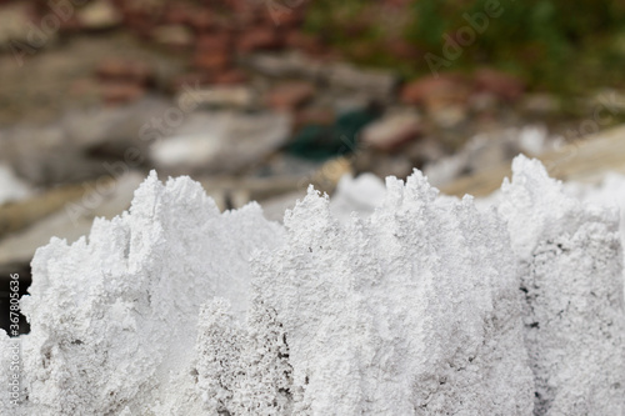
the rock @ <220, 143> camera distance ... 1.99 meters.
